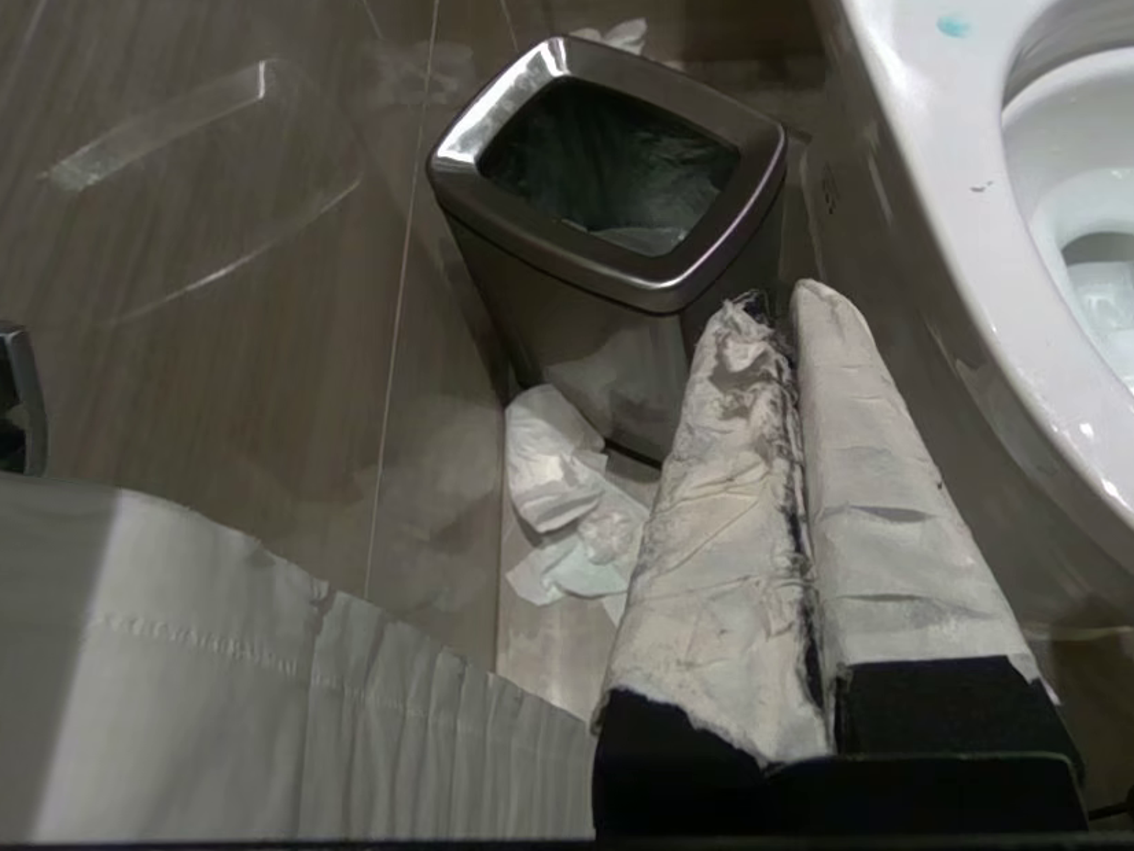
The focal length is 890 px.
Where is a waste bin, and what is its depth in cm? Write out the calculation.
Pixel: (604, 169)
Edge pixels: (512, 361), (691, 79)
Apparent size = √((691 − 512)² + (361 − 79)²) = 334 px
True size ≈ 29.2 cm
Depth = focal length × true size ÷ apparent size = 890 × 29.2 ÷ 334 = 77.8 cm
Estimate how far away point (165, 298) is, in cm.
34.0
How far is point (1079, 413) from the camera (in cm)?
38.3
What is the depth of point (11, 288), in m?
0.264
